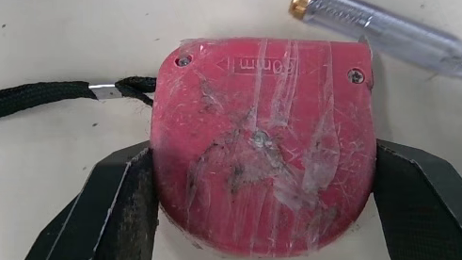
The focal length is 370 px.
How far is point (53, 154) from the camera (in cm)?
11.4
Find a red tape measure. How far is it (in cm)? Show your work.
Location: (261, 171)
Edges: (151, 147), (374, 147)
Span in the image = 374 - 151 = 223 px
Real span: about 5.5 cm
Depth = focal length * real span / span in the image = 370 * 5.5 / 223 = 9.1 cm
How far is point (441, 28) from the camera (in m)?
0.123
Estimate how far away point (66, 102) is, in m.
0.119
